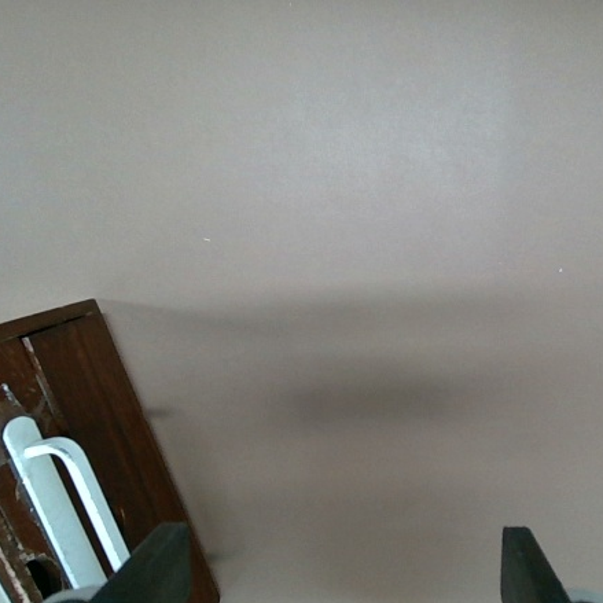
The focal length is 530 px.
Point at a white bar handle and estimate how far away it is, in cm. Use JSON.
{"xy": [61, 502], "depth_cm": 38.4}
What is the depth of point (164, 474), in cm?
54.0
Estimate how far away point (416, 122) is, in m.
0.47
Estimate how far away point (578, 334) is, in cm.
51.2
